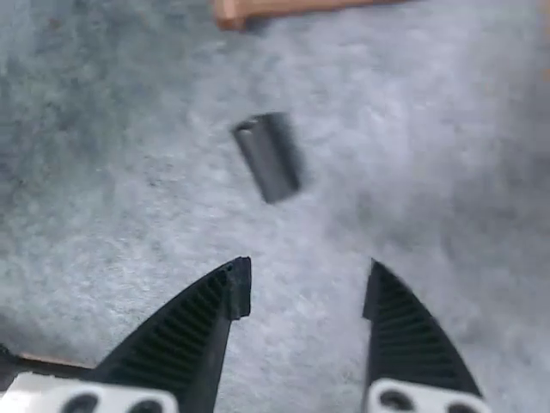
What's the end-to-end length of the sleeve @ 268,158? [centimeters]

I make the sleeve @ 268,158 about 3.9 centimeters.

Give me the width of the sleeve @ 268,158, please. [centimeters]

That'd be about 2.3 centimeters.

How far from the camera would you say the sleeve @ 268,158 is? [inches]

6.6 inches from the camera.

